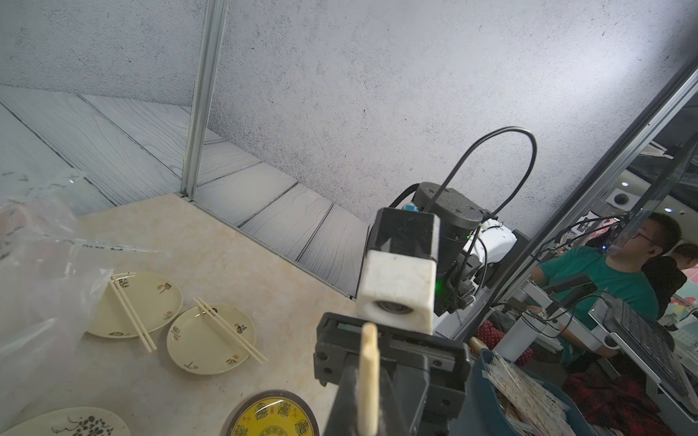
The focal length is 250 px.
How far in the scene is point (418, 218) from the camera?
11.1cm

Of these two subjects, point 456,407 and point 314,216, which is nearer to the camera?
point 456,407

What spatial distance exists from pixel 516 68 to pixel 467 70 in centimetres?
10.1

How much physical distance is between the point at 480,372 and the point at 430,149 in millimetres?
579

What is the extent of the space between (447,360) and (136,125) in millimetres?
798

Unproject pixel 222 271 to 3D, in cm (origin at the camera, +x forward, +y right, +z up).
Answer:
(63.9, -31.8, -12.9)

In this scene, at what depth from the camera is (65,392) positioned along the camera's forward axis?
0.346 meters

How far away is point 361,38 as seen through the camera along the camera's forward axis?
0.623m

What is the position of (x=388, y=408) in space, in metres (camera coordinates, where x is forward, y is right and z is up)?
(0.068, 0.011, -0.051)

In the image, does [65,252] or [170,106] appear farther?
[170,106]

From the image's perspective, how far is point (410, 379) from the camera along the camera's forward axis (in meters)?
0.133

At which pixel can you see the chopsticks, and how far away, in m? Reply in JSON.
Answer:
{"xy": [369, 367], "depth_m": 0.072}

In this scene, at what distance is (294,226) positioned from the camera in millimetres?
807

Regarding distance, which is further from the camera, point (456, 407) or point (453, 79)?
point (453, 79)

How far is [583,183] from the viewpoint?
57.9 cm

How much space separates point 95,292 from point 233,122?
594 mm

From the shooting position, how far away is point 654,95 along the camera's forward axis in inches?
20.11

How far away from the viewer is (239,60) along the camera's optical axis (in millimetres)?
713
